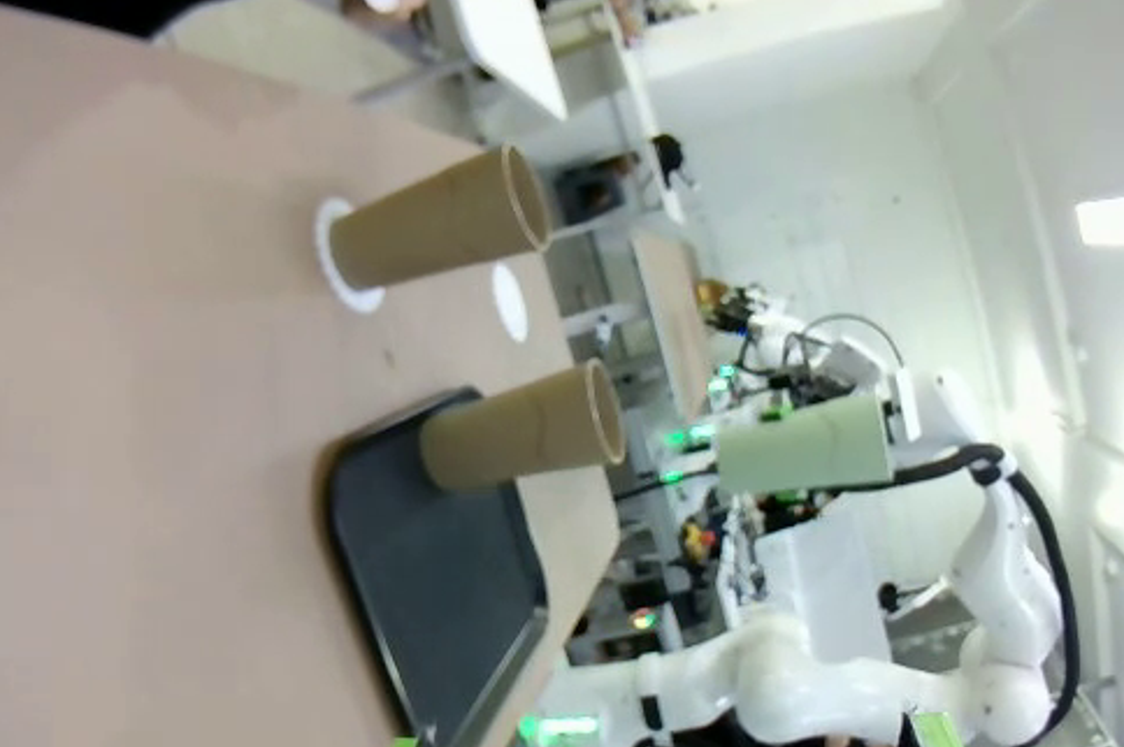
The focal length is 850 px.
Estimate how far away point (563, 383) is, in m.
0.666
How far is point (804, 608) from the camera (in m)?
2.636
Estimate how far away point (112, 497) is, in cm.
36.7
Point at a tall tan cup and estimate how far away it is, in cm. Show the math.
Position in the image: (553, 423)
Endpoints: (420, 445), (619, 409)
Size in the image = sqrt((619 - 420)^2 + (445 - 409)^2) = 202 px
Real size: about 17.2 cm
Depth = focal length * real size / size in the image = 850 * 17.2 / 202 = 72.4 cm
